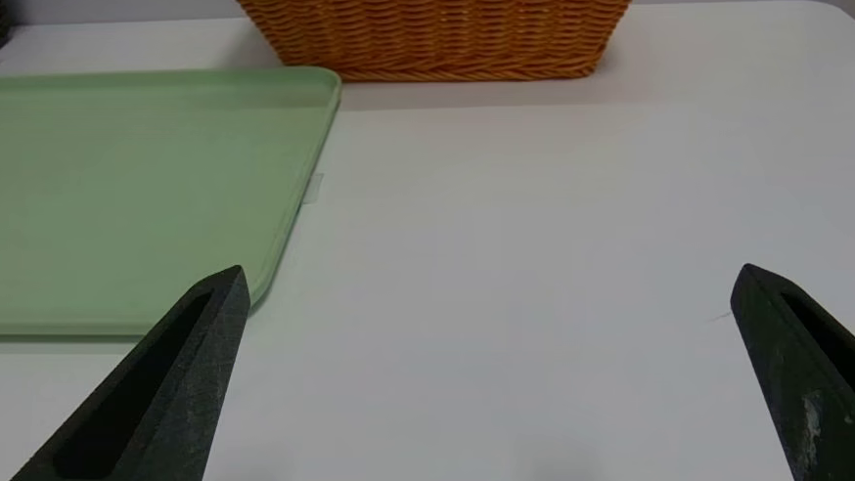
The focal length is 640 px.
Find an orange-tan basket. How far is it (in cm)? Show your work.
Location: (391, 19)
Endpoints: (251, 19), (618, 19)
Span in the image = 618 - 251 = 367 px
True span ~ 23.9 cm
Depth = focal length * true span / span in the image = 640 * 23.9 / 367 = 41.7 cm
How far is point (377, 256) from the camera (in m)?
0.305
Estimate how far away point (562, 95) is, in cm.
42.8
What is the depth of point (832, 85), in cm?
42.3
